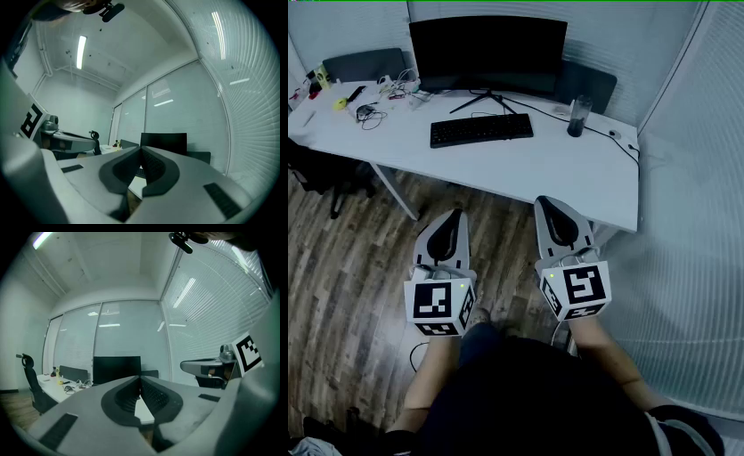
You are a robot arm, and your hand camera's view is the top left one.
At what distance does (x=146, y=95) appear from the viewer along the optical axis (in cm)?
151.7

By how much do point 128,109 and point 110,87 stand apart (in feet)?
7.103

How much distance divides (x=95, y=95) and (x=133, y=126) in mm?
2654

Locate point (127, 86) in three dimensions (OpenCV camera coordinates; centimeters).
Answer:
(-57.7, -110.9, 260.5)

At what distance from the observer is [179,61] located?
991 mm

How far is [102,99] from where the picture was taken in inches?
117.20

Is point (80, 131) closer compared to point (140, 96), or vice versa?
point (140, 96)

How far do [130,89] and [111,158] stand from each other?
2.398m

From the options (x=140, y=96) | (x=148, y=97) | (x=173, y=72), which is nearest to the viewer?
(x=173, y=72)

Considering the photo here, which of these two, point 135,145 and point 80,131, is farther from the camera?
point 80,131

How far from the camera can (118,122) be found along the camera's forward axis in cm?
226.7

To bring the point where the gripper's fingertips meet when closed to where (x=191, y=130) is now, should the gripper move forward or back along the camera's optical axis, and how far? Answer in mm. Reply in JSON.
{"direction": "forward", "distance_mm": 559}

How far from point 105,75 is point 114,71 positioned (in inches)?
21.60

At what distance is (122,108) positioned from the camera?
2.337m

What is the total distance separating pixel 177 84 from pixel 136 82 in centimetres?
140.9

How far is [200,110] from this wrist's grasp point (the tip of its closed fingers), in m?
0.902

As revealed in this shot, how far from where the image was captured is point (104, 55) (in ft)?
5.663

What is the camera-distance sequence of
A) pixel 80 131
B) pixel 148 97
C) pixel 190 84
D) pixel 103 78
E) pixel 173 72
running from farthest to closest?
1. pixel 103 78
2. pixel 80 131
3. pixel 148 97
4. pixel 173 72
5. pixel 190 84

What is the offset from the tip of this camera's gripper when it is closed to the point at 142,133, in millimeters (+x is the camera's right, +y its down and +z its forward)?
(34, 258, 843)

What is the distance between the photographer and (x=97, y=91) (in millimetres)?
2853

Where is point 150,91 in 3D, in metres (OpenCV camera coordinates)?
(0.209, -0.482, 1.437)

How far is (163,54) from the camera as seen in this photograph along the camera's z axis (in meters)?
1.401

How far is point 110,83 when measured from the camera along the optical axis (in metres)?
3.020

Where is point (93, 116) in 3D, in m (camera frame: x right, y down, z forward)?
(-2.118, 0.137, 2.574)

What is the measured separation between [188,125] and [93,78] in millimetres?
4001

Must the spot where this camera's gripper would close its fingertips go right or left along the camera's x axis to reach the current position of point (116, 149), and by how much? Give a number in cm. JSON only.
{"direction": "left", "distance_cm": 61.5}

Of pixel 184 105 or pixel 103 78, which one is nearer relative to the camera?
pixel 184 105
